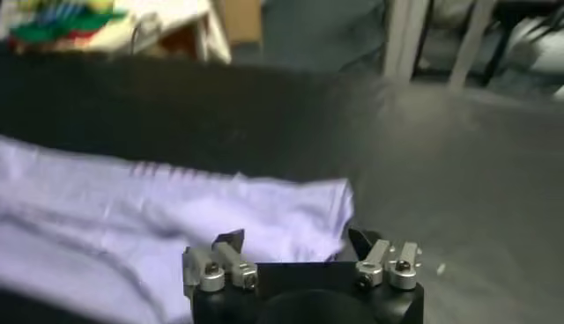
Query: Looking at this photo, what's the depth of the spot at pixel (108, 285) in cm?
Result: about 28.9 centimetres
Query: Looking at this photo, what's the depth of the spot at pixel (499, 73) in cm?
Result: about 219.8 centimetres
Query: Looking at this photo, what's the depth of the spot at pixel (94, 289) in cm?
Result: about 28.7 centimetres
Query: Looking at this photo, what's the depth of the spot at pixel (144, 304) in cm?
Result: about 27.6 centimetres
Query: Looking at this photo, what's the depth of the spot at pixel (337, 18) in cm?
Result: about 334.8 centimetres
Query: Looking at this photo, what's the depth of the spot at pixel (63, 279) in cm?
Result: about 29.6 centimetres
Query: What depth would a depth sensor at the camera report for the spot at pixel (298, 216) in cm?
Result: about 33.1 centimetres
Query: Give the 3D distance separating the spot at pixel (337, 18) and the spot at pixel (94, 289). [cm]
Result: about 366.5 centimetres
